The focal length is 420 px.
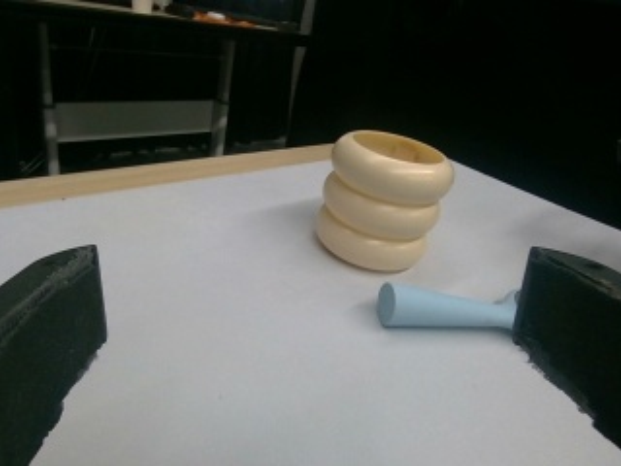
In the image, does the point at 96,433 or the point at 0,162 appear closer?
the point at 96,433

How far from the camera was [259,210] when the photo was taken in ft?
1.38

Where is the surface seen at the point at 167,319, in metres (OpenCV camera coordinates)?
(-0.091, 0.055, 0.262)

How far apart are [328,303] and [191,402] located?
0.430 ft

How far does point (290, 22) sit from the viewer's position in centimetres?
145.7

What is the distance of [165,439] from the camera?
19.4cm

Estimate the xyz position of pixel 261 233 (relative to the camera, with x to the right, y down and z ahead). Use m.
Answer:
(-0.046, 0.001, 0.381)

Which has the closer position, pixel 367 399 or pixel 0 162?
pixel 367 399

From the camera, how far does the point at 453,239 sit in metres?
0.46

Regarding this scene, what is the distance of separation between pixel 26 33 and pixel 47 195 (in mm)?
1276

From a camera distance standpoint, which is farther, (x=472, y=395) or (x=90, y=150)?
(x=90, y=150)

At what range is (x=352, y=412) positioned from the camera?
0.772 ft

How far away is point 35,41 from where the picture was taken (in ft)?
4.22

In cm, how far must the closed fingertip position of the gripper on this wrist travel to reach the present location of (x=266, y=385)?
14.9

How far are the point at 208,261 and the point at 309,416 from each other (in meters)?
0.15

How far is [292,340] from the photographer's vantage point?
0.893 feet

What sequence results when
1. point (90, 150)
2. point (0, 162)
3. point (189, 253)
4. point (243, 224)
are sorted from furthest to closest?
point (90, 150), point (0, 162), point (243, 224), point (189, 253)

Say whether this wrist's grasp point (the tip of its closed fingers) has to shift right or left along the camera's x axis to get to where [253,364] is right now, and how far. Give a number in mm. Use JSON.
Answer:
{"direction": "left", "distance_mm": 34}

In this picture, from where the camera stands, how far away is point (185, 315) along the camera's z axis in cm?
26.8

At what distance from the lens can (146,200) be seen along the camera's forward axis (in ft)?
1.26

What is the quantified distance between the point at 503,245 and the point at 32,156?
1.66 m

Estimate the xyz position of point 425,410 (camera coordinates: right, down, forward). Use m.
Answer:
(0.066, 0.103, 0.250)

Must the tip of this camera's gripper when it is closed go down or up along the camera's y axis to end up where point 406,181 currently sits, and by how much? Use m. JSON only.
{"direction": "up", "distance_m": 0.045}

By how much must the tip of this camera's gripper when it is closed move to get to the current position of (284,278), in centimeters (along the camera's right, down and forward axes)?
(-2.1, 2.9, 21.7)

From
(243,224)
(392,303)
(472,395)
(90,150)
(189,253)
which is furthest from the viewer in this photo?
(90,150)

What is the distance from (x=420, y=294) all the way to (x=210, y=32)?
110.1cm

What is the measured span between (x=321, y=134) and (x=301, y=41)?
315 mm
